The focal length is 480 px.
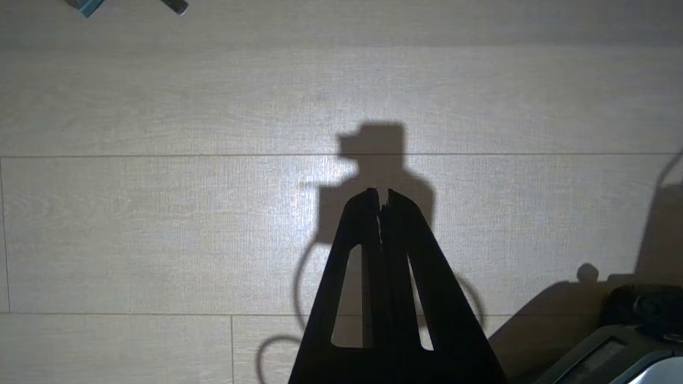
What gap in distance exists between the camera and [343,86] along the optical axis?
1.907 ft

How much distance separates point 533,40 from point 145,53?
46.3cm

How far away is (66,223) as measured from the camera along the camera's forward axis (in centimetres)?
59.2

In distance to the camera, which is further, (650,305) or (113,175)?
(113,175)

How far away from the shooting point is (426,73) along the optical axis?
57.9 centimetres

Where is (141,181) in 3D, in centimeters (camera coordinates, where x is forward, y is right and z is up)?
(58.8, -24.6, 1.3)

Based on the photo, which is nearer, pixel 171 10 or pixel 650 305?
pixel 650 305

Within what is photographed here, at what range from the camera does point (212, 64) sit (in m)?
0.584

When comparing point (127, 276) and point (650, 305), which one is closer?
point (650, 305)

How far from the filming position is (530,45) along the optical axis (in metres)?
0.575

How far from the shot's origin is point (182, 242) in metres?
0.587

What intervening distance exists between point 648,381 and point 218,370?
0.463 meters

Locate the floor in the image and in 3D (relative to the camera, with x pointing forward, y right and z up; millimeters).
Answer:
(124, 212), at (589, -269, -26)

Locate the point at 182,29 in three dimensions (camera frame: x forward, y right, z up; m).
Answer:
(0.584, -0.191, 0.194)

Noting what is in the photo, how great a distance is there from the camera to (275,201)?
585 millimetres

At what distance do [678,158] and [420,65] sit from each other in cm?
32.9

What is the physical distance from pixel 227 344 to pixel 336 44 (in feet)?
1.285

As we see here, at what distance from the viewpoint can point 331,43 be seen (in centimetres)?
58.0
